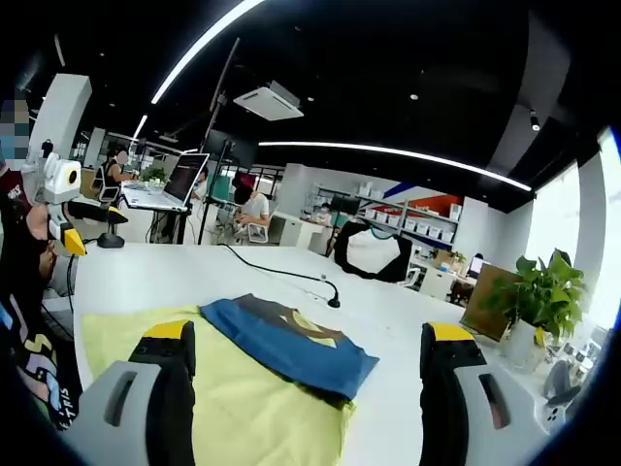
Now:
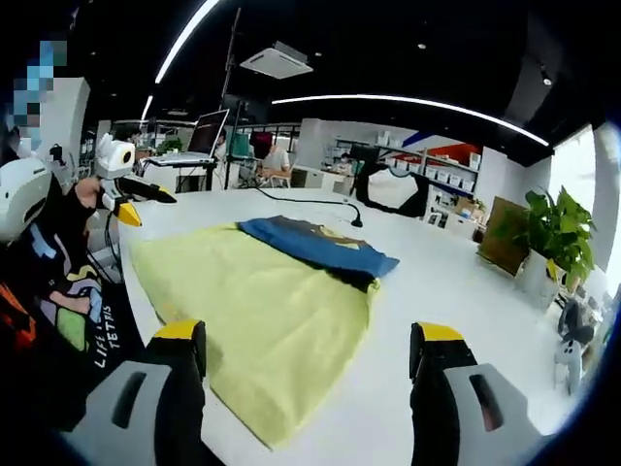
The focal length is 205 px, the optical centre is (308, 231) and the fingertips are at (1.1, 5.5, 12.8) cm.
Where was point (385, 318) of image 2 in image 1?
[360, 448]
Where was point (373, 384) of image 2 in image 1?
out of view
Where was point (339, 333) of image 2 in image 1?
[309, 464]
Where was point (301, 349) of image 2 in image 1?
out of view
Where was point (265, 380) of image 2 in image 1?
out of view
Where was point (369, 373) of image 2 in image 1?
out of view
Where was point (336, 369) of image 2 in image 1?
out of view
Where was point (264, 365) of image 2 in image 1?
out of view
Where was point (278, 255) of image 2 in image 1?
[244, 360]
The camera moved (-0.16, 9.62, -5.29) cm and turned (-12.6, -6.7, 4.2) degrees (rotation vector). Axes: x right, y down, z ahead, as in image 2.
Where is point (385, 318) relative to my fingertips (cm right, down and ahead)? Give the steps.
Match in image 1: (360, 448)
Lens distortion: too large to triangulate
Depth by eye ≈ 23.5 cm
Right of the camera ≈ 10.0 cm
Down from the camera ≈ 11.3 cm
From the fingertips = (right, down, depth) − fingertips = (10.0, 11.3, 23.5) − (1.1, 5.5, 12.8) = (8.9, 5.8, 10.7) cm
Between the fingers? no
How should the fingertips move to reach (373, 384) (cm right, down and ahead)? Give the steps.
Match in image 1: out of view, so can't triangulate
Depth by eye ≈ 14.0 cm
Right of the camera ≈ 5.8 cm
Down from the camera ≈ 13.9 cm
From the fingertips = (right, down, depth) − fingertips = (5.8, 13.9, 14.0) − (1.1, 5.5, 12.8) = (4.7, 8.4, 1.2) cm
Between the fingers? no
